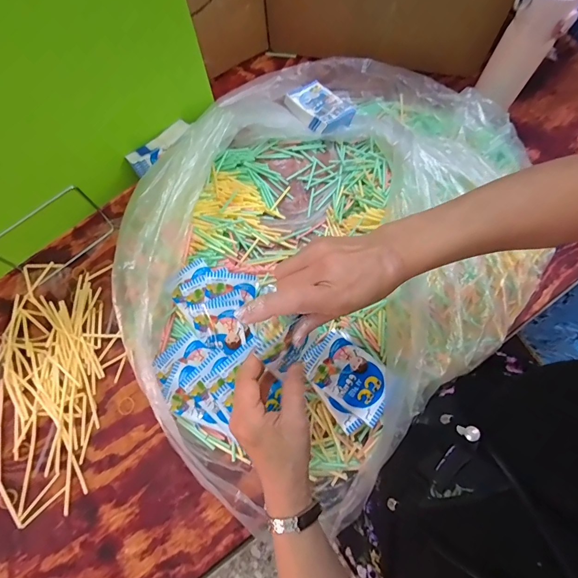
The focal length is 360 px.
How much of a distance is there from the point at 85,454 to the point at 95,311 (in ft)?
0.63

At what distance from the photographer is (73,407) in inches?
19.06

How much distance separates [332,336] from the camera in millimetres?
459

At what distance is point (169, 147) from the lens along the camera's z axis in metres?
0.54

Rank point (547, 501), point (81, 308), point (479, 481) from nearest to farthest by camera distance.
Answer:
point (547, 501)
point (479, 481)
point (81, 308)

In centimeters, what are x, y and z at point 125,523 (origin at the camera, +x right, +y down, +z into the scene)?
(-19.9, 28.7, 44.9)

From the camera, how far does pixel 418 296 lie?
1.495 ft

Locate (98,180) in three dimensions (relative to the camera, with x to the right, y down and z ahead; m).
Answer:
(-0.359, -0.203, 0.669)

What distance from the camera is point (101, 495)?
0.46 metres

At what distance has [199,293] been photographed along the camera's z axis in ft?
1.54

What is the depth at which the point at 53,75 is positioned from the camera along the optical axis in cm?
52.2

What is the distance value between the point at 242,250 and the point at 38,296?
308mm

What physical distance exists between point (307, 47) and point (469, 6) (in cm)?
35.0

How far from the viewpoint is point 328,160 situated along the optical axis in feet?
1.96

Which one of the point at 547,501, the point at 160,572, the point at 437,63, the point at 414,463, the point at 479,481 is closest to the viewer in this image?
the point at 547,501

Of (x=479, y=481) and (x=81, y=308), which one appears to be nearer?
(x=479, y=481)

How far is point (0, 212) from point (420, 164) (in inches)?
26.69

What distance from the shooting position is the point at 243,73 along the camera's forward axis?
0.68 meters

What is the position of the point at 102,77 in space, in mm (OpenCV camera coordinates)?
(-285, -323, 539)

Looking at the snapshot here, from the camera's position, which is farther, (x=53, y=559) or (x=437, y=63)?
(x=437, y=63)

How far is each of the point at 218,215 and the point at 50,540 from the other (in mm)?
461

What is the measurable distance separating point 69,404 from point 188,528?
8.74 inches

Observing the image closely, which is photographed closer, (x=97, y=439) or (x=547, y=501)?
(x=547, y=501)
